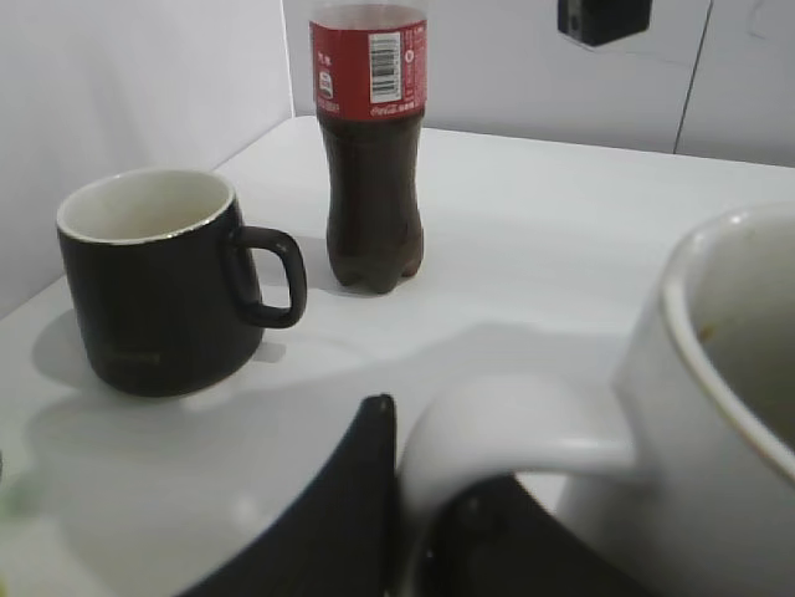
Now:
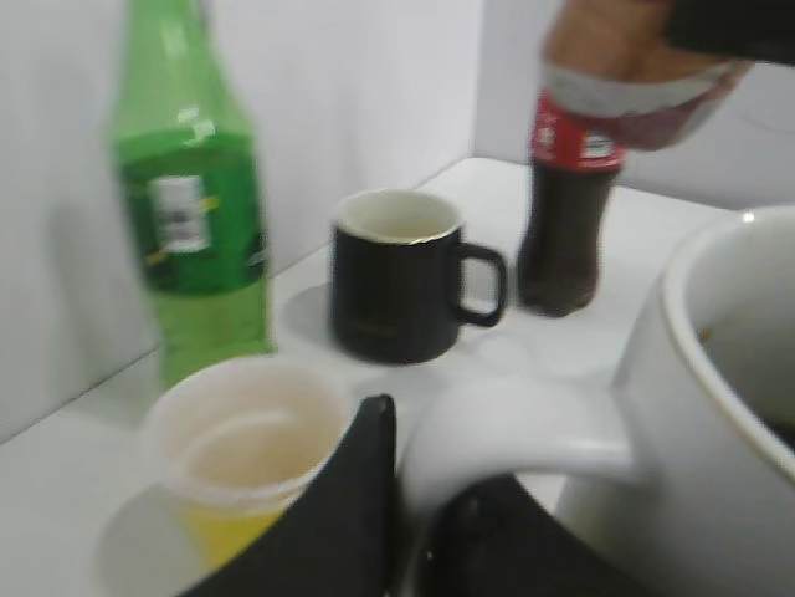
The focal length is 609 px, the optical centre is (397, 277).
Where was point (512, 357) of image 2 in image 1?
[332, 352]
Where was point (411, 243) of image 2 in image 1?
[165, 238]
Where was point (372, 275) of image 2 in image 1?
[119, 289]
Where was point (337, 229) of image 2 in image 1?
[64, 237]
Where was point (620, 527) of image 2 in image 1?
on the gripper
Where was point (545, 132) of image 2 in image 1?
[322, 77]
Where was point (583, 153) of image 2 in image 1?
[372, 98]
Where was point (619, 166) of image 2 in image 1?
[420, 108]
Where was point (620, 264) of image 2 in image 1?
[451, 218]
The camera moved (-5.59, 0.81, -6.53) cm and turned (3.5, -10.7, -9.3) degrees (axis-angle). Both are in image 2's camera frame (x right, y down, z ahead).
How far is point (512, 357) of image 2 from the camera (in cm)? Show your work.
Same point in image 1: (332, 352)
Lens distortion: small
Without the rotation = (332, 352) rotated by (-3.5, 10.7, 9.3) degrees = (431, 387)
Shift in x = 431 - 512 = -81 px
Pixels from centre = 431 - 397 = 34 px
Depth = (focal length * move right - pixels from centre * move ahead) / shift = (609 * (-5.59) - 34 * (-6.53)) / (-81) = (-3404.31 - (-222.02)) / (-81) = -3182.29 / (-81) = 39.3 cm
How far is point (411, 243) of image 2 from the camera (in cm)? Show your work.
Same point in image 1: (165, 238)
Lens distortion: small
Without the rotation = (165, 238) rotated by (-3.5, 10.7, 9.3) degrees = (294, 250)
Shift in x = 294 - 411 = -117 px
Pixels from centre = 294 - 397 = -103 px
Depth = (focal length * move right - pixels from centre * move ahead) / shift = (609 * (-5.59) - (-103) * (-6.53)) / (-117) = (-3404.31 - 672.59) / (-117) = -4076.9 / (-117) = 34.8 cm
